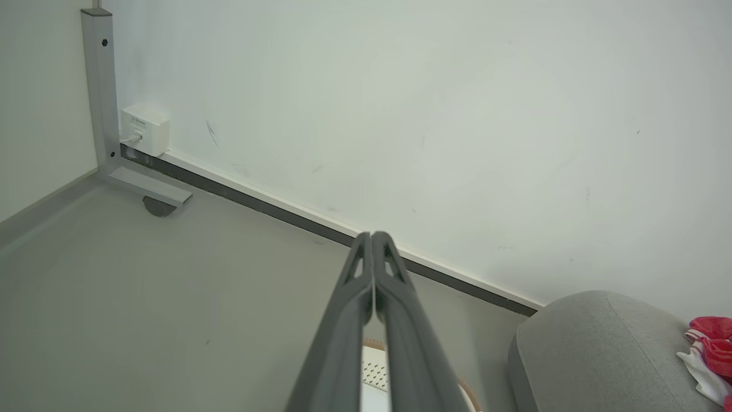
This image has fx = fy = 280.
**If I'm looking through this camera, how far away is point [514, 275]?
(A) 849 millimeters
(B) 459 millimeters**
(A)

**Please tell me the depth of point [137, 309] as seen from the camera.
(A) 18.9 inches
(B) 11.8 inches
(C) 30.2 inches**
(A)

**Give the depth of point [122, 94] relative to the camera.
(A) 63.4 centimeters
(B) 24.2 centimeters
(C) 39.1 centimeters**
(A)

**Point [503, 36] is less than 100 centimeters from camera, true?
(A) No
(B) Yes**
(B)

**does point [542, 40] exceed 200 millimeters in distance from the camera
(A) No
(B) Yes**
(B)

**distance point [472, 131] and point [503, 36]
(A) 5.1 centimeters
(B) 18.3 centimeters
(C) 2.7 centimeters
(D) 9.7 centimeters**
(B)

